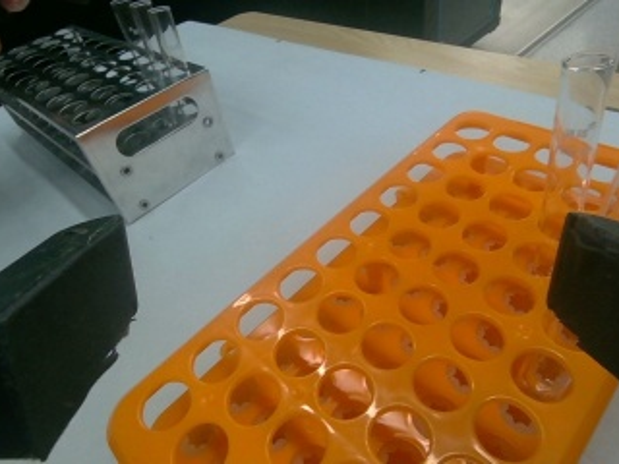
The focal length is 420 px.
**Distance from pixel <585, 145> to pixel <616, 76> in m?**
Close to 0.307 meters.

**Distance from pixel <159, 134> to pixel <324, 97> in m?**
Close to 0.162 meters.

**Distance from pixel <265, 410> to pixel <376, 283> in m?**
Close to 0.067 meters.

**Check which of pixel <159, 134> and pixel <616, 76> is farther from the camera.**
That would be pixel <616, 76>.

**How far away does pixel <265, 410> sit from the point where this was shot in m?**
Roughly 0.143 meters.

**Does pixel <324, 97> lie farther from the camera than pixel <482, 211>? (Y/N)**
Y

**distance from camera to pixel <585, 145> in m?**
Somewhere near 0.148 meters.

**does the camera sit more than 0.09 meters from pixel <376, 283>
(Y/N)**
Y

